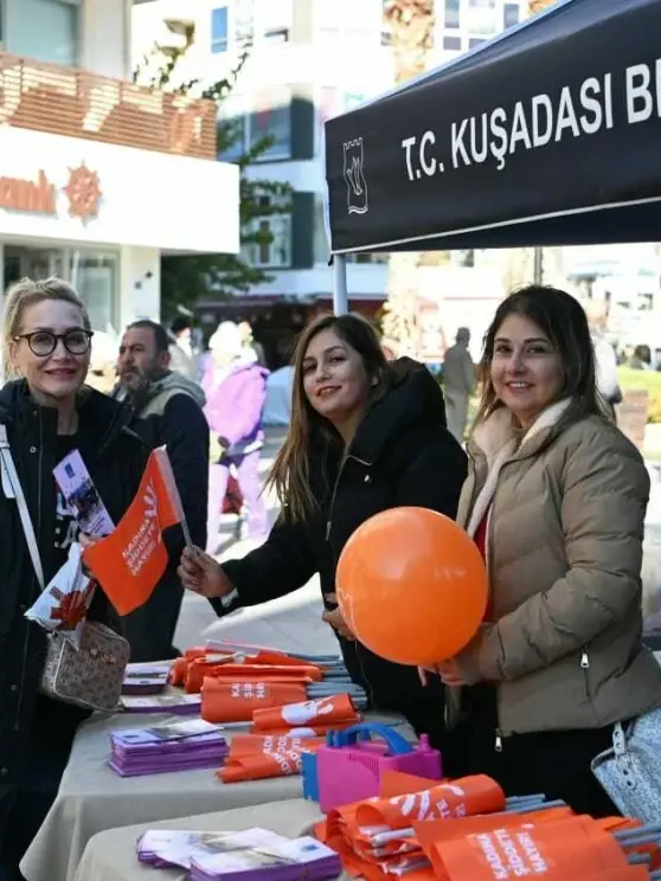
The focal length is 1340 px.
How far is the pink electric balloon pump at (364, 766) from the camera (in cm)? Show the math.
Edges: (304, 789), (438, 751)
True size ≈ 29.4 cm
Size in pixels = √((438 − 304)² + (789 − 751)²) = 139 px
Distance from the camera = focal length × true size / size in pixels = 1340 × 29.4 / 139 = 283.4 cm
